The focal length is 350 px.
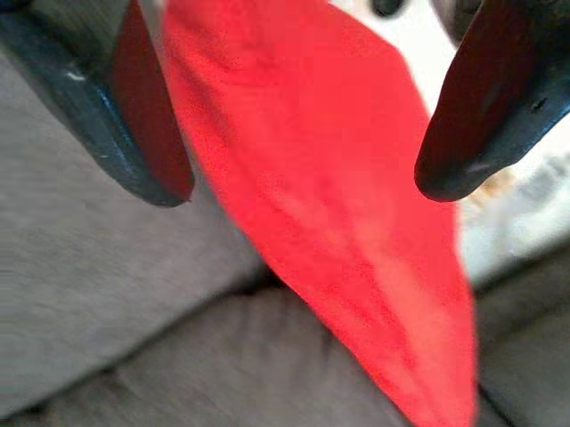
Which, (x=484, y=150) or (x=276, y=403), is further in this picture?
(x=276, y=403)

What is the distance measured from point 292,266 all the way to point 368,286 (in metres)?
0.044

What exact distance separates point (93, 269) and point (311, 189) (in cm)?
15.7

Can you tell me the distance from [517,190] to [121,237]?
3.190 ft

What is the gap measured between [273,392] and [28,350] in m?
0.167

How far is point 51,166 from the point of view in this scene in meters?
0.188

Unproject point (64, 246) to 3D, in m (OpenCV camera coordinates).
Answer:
(-0.133, 0.021, 0.208)

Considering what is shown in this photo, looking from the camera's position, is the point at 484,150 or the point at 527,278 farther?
the point at 527,278

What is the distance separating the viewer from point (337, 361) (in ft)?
0.779

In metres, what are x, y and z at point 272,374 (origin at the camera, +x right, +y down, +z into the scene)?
(-0.010, 0.103, 0.223)

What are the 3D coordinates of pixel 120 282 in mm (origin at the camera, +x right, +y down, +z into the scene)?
(-112, 47, 235)

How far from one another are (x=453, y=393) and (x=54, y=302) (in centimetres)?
28.5

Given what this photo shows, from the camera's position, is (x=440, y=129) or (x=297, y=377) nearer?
(x=440, y=129)

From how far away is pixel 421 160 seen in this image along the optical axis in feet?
0.328

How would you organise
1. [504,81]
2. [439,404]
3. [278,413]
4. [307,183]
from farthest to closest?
[439,404] → [278,413] → [307,183] → [504,81]

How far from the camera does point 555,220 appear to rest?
0.991 meters

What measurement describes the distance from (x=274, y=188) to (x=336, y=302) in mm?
81

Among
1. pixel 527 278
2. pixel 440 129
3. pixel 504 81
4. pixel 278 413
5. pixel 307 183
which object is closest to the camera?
pixel 504 81

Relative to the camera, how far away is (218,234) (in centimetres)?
26.2

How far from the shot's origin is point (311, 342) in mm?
237

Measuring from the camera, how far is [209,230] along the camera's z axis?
255 mm

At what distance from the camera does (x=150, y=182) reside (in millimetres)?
78

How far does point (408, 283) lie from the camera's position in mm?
186
